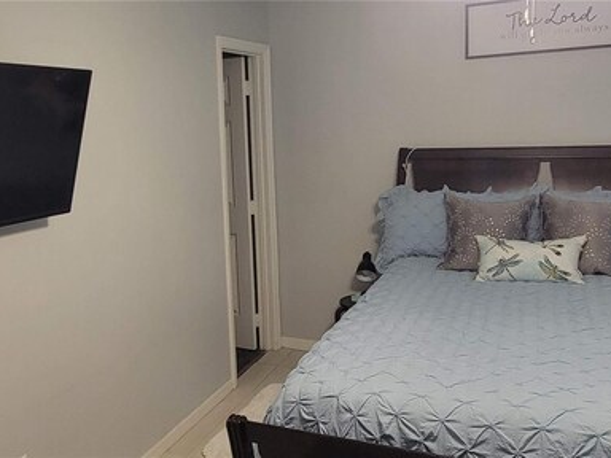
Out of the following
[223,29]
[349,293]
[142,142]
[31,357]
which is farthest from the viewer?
[349,293]

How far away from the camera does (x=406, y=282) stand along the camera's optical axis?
121 inches

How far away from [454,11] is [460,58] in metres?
0.25

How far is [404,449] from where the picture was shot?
1832mm

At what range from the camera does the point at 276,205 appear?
418cm

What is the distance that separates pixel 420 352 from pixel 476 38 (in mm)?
2095

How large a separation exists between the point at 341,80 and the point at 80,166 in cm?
194

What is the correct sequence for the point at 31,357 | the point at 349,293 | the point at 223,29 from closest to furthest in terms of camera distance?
the point at 31,357 → the point at 223,29 → the point at 349,293

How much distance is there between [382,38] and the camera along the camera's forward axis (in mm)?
3792

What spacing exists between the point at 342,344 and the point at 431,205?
4.78 ft

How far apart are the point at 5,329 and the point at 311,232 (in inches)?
91.5

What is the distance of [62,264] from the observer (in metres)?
2.38

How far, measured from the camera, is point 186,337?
128 inches

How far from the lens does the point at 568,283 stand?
2992 mm

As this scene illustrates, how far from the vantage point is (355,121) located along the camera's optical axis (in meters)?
3.93

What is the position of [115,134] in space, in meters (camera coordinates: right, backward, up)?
(-0.78, -2.62, 0.39)

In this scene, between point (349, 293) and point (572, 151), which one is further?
point (349, 293)

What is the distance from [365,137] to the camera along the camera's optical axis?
3930 mm

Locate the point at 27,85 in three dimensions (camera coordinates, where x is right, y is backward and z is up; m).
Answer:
(-0.85, -1.93, 0.44)

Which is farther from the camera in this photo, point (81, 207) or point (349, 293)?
point (349, 293)

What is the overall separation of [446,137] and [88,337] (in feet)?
7.51

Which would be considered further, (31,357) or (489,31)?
(489,31)

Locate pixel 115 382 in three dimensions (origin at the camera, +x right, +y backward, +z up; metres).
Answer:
(-0.80, -2.69, -0.65)
